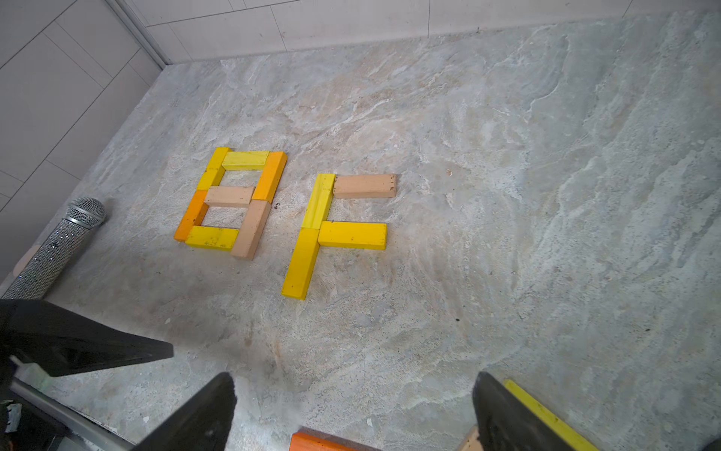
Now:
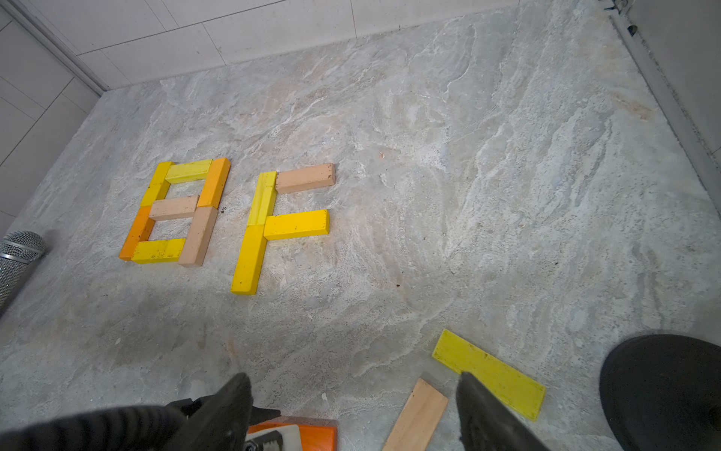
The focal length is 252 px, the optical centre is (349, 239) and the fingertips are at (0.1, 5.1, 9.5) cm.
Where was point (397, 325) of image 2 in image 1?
[453, 363]
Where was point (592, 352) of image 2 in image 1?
[684, 441]
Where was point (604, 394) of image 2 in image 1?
out of view
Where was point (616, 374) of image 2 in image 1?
out of view
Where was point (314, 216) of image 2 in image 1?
[372, 229]
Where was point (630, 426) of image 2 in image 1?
out of view
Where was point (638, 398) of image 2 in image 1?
out of view
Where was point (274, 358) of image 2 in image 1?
[320, 371]
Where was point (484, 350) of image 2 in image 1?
[552, 411]
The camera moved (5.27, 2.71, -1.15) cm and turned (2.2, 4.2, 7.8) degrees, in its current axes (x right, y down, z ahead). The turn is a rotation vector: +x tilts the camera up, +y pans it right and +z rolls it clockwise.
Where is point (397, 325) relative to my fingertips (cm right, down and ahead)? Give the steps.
Same point in image 1: (453, 363)
Lens distortion: small
Corrected for the turn = (453, 363) rotated by (-2.2, -4.2, -7.8) degrees = (450, 357)
Disparity in x = 450 - 397 = 53 px
Pixels from centre = 450 - 349 = 101 px
Depth = (focal length * move right - pixels from centre * move ahead) / disparity = (252 * 5.27 - 101 * (-1.15)) / 53 = (1328.04 - (-116.15)) / 53 = 1444.19 / 53 = 27.2 cm
Right of the camera ~ 5.2 cm
Down from the camera ~ 8.6 cm
Offset = (right, down, depth) - fingertips = (5.2, 8.6, 27.2) - (0.1, 5.1, 9.5) = (5.1, 3.5, 17.7) cm
Would closing now pinch that exact spot? no
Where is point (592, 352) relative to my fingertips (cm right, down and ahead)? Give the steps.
Same point in image 1: (684, 441)
Lens distortion: small
Corrected for the turn = (684, 441) rotated by (-2.2, -4.2, -7.8) degrees = (668, 394)
Disparity in x = 668 - 592 = 76 px
Pixels from centre = 668 - 349 = 319 px
Depth = (focal length * move right - pixels from centre * move ahead) / disparity = (252 * 5.27 - 319 * (-1.15)) / 76 = (1328.04 - (-366.85)) / 76 = 1694.89 / 76 = 22.3 cm
Right of the camera ~ 21.6 cm
Down from the camera ~ 9.4 cm
Offset = (right, down, depth) - fingertips = (21.6, 9.4, 22.3) - (0.1, 5.1, 9.5) = (21.5, 4.3, 12.8) cm
Would closing now pinch that exact spot? no
